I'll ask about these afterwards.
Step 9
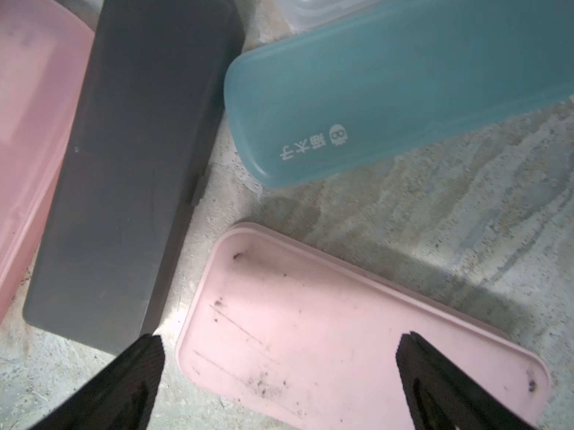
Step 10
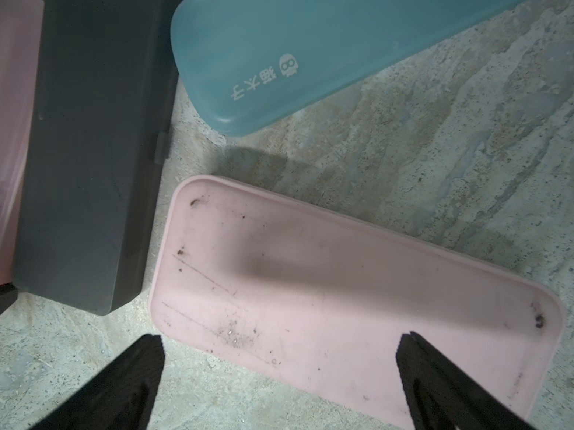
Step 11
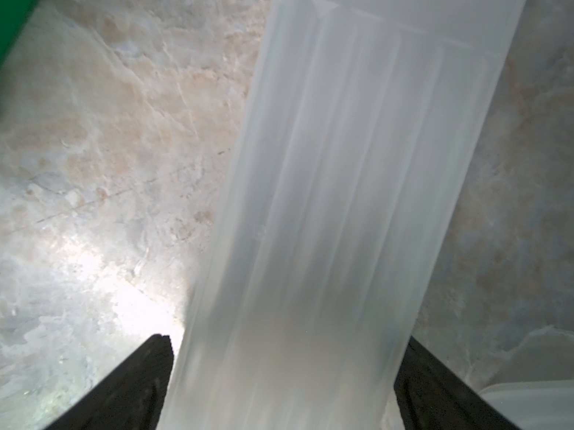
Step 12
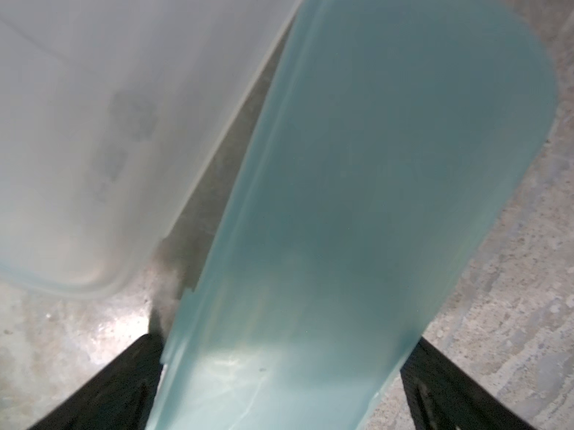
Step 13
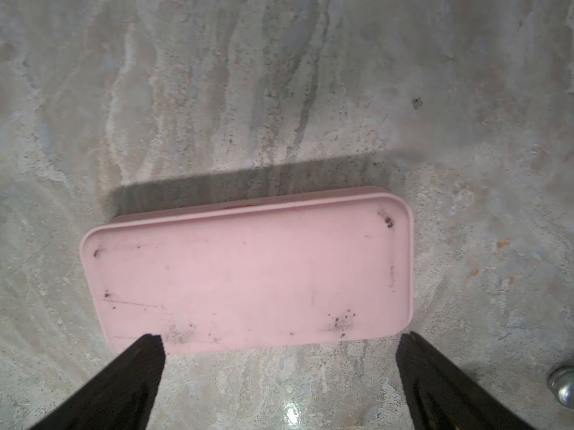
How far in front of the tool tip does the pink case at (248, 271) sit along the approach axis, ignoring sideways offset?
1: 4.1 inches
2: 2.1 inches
2
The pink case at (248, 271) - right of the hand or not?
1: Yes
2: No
2
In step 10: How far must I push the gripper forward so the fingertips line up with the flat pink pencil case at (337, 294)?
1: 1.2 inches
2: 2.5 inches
1
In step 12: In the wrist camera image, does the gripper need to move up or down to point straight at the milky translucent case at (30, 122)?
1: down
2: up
2
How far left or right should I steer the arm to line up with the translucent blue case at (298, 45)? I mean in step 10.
0.5 inches right.
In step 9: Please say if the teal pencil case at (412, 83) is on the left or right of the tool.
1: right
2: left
1
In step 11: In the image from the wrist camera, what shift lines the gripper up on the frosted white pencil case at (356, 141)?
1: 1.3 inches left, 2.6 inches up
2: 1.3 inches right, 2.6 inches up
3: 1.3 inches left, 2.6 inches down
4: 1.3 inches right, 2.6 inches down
2
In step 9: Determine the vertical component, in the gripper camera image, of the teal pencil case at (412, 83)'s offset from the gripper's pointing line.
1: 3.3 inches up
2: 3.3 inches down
1
